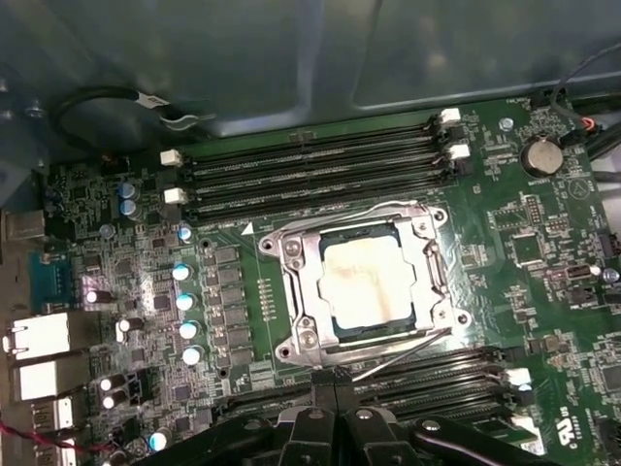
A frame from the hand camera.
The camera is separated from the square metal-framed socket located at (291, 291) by twenty centimetres.
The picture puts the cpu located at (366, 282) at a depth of twenty centimetres.
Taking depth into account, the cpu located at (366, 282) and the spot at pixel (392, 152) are seven centimetres apart.
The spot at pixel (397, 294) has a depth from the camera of nineteen centimetres.
